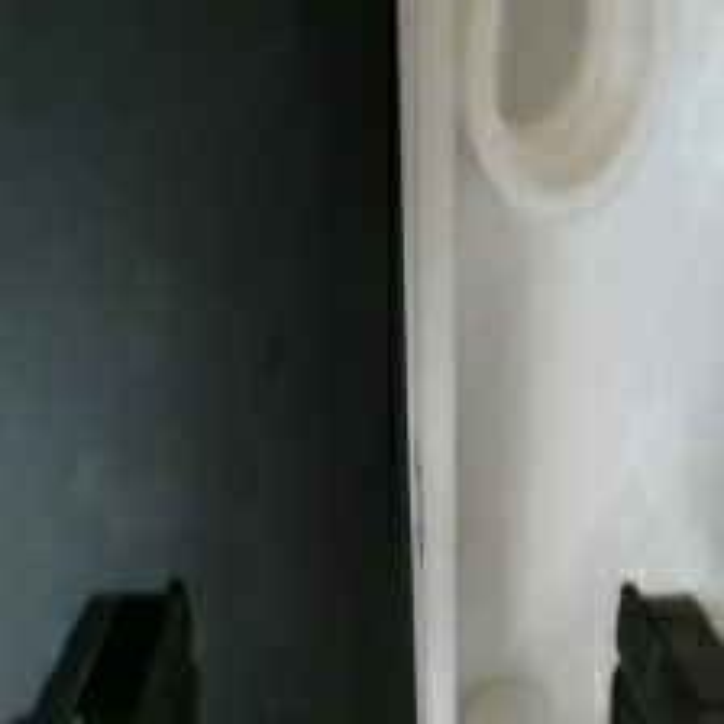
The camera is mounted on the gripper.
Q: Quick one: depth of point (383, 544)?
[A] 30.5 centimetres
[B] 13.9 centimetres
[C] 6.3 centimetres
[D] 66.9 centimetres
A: [B] 13.9 centimetres
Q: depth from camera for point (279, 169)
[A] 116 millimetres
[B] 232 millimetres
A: [A] 116 millimetres
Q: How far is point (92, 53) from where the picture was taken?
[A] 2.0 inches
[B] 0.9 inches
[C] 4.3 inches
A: [C] 4.3 inches
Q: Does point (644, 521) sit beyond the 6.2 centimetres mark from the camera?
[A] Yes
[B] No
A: [A] Yes
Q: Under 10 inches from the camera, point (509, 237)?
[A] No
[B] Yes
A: [B] Yes
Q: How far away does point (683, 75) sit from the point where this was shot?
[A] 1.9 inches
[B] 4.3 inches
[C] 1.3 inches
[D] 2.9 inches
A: [B] 4.3 inches
